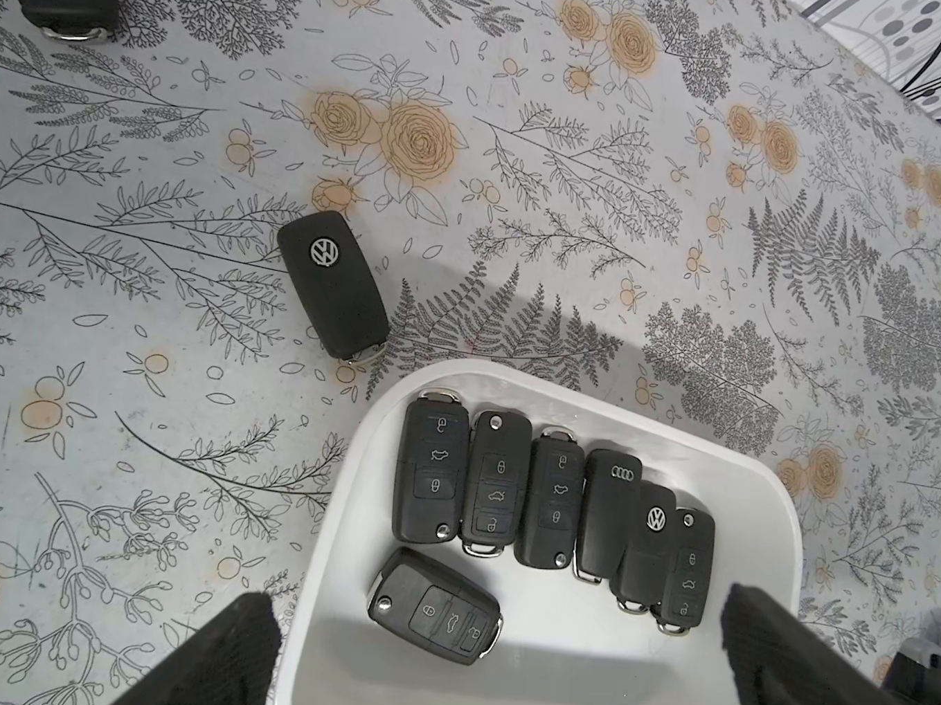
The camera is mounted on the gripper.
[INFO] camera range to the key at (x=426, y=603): 22.2 cm
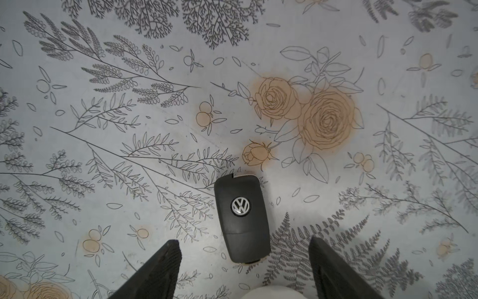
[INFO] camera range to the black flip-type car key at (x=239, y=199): 11.3 cm
